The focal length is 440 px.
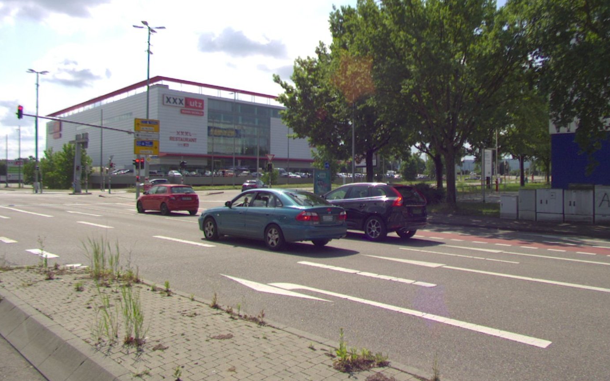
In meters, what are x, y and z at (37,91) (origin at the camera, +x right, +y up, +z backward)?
(-32.14, 11.67, -55.74)

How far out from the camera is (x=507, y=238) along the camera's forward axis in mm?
14331

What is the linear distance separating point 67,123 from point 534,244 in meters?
31.8

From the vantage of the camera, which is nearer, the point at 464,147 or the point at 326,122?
the point at 464,147

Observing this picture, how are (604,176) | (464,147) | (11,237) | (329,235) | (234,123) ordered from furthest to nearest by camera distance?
(234,123), (604,176), (464,147), (11,237), (329,235)

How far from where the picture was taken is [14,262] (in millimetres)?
8448

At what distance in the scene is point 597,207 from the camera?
17.7m

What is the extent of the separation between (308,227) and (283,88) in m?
25.3

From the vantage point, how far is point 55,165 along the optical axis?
247ft

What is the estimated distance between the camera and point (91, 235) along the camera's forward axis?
44.0 feet

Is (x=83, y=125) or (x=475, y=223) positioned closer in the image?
(x=475, y=223)

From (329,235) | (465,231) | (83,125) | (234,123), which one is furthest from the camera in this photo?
(234,123)

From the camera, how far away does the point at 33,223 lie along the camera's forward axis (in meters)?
16.8

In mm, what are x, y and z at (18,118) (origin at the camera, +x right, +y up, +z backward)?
(-18798, 4679, -30590)

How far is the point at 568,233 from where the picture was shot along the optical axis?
52.1 ft

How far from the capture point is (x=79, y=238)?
40.8 ft

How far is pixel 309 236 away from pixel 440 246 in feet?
13.9

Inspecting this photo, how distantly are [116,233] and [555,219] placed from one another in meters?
17.5

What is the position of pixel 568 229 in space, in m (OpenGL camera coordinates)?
(10.54, -1.52, -16.96)

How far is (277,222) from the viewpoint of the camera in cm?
1012

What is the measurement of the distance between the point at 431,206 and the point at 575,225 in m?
9.88

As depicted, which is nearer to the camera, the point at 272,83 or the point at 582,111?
the point at 582,111

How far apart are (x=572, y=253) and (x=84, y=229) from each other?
14.3 metres
